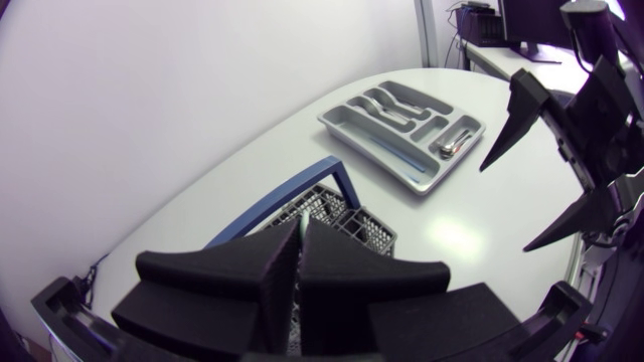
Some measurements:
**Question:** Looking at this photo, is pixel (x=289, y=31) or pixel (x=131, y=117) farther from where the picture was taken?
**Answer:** Pixel (x=289, y=31).

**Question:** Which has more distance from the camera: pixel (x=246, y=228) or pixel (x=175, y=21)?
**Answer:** It's pixel (x=175, y=21).

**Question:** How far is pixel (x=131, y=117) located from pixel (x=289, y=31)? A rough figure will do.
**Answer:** ~55 cm

